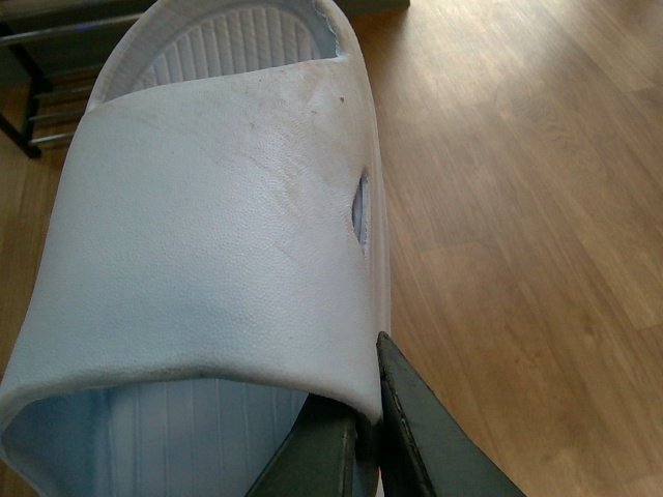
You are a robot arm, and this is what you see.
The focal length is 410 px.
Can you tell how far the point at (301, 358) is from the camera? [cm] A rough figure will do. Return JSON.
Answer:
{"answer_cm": 7}
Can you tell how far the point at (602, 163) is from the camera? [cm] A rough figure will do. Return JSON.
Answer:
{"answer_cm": 64}
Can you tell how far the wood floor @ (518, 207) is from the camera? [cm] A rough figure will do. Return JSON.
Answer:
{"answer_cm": 60}
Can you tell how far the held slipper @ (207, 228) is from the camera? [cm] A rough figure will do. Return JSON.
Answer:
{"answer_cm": 7}
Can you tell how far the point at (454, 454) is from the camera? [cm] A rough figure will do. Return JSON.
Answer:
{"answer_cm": 6}
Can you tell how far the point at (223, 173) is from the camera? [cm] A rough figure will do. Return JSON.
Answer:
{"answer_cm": 8}
